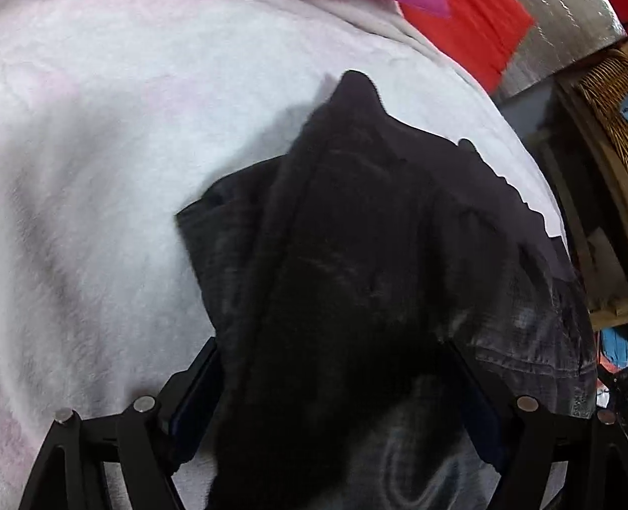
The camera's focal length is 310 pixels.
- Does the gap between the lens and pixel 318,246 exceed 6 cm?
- yes
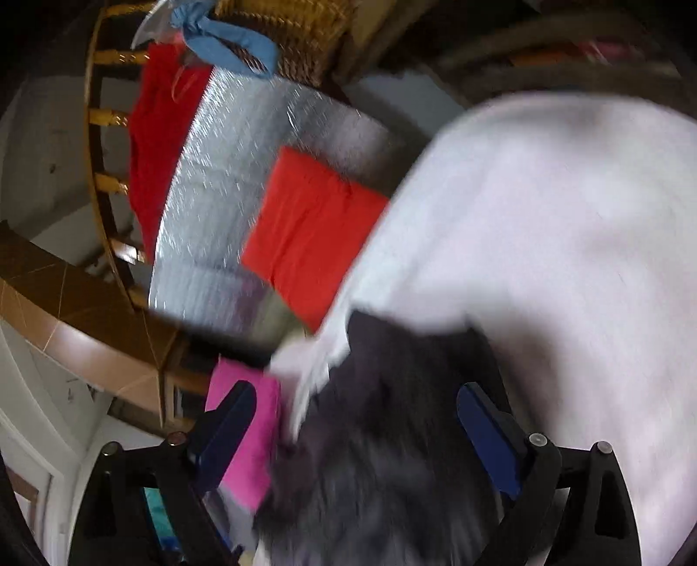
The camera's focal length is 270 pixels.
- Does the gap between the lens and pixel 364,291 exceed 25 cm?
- yes
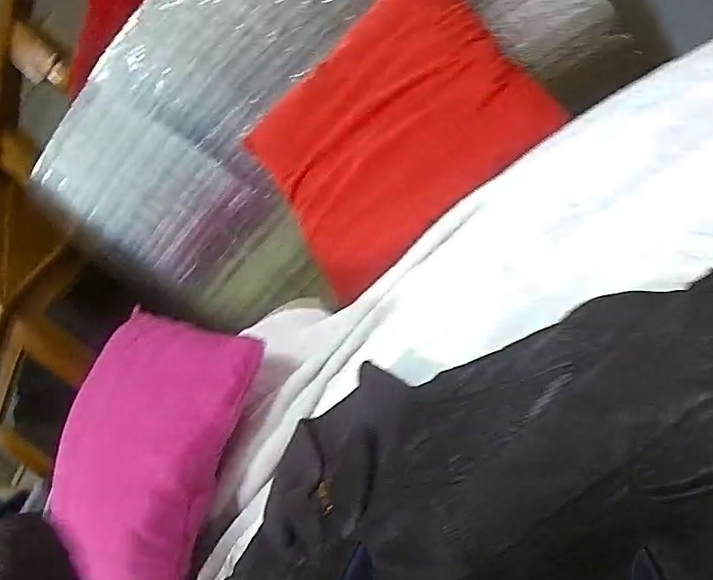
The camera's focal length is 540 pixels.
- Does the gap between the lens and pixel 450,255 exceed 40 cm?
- yes
